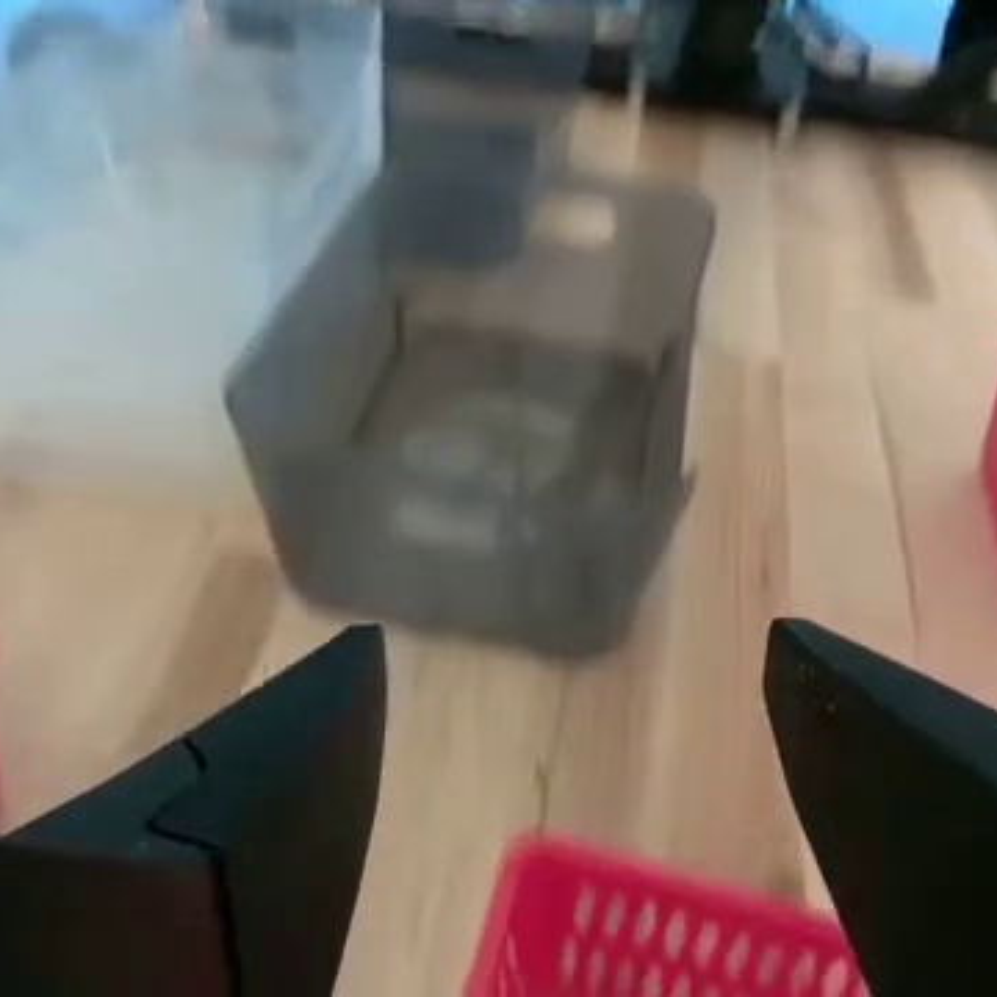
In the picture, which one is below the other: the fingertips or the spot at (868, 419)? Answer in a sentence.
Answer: In the picture, the fingertips are below the spot at (868, 419).
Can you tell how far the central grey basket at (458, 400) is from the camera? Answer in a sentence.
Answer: The distance from the camera to the central grey basket at (458, 400) is 15.7 inches.
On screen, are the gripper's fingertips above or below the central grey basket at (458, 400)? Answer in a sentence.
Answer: The gripper's fingertips appear below the central grey basket at (458, 400) in the photo.
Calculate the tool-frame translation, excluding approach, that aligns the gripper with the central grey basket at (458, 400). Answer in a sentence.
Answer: The alignment correction needed for the central grey basket at (458, 400) in the gripper frame is 1.1 inches left and 1.4 inches down.
